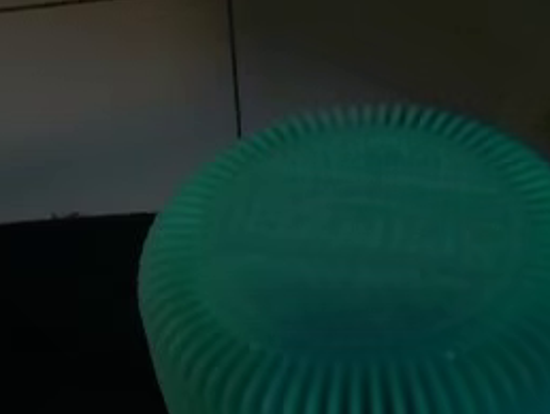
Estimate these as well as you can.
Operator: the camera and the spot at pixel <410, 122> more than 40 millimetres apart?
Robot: Yes.
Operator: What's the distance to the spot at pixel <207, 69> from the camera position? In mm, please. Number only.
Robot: 650
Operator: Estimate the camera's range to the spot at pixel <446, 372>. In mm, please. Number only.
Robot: 71
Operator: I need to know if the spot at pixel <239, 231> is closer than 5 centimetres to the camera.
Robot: No.
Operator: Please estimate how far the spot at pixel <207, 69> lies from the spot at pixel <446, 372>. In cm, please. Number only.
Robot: 59.5
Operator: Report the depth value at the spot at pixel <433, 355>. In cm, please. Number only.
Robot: 7.2
